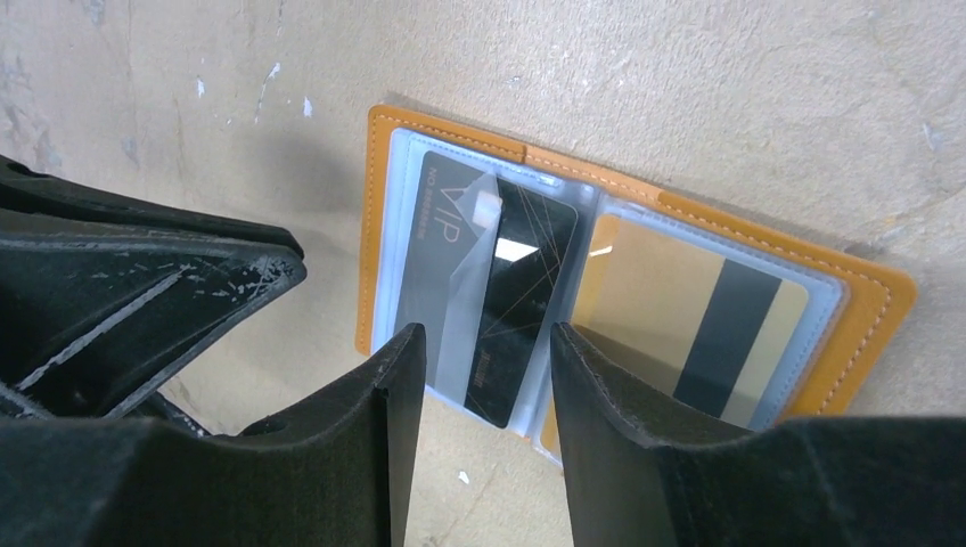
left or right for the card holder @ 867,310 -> right
